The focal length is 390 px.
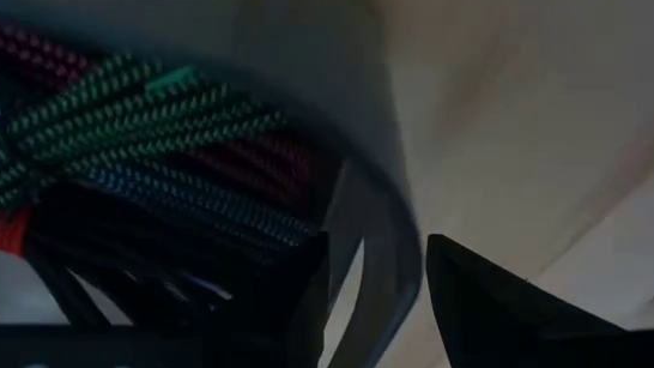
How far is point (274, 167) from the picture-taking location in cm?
12.6

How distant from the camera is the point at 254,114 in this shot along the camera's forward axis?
0.117m

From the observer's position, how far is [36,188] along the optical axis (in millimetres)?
123

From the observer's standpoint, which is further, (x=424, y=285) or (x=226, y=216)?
(x=424, y=285)

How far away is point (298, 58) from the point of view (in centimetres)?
11.3

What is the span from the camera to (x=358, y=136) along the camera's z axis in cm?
12.5

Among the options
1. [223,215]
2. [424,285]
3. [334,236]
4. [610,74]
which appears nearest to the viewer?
[610,74]

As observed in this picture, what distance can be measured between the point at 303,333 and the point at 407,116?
76 millimetres

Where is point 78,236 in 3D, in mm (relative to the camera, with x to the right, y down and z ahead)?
(-78, 17, 126)

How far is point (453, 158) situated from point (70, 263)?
12.9 centimetres

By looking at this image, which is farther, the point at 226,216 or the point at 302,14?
the point at 226,216

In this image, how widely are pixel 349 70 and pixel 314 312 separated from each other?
2.70 inches

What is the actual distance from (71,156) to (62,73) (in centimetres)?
2.4

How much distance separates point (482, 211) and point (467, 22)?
6.9cm

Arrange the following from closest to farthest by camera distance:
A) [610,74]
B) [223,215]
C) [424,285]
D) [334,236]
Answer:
1. [610,74]
2. [223,215]
3. [334,236]
4. [424,285]

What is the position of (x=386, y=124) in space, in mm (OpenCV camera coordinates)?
(19, -19, 123)

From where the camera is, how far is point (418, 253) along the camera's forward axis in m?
0.152

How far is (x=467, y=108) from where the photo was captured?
116 mm

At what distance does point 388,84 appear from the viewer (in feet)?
0.379

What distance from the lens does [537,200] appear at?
0.433 ft

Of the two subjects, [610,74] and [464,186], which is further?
[464,186]

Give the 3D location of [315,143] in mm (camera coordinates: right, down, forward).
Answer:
(-3, -13, 126)

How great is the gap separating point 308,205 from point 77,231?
7.3cm
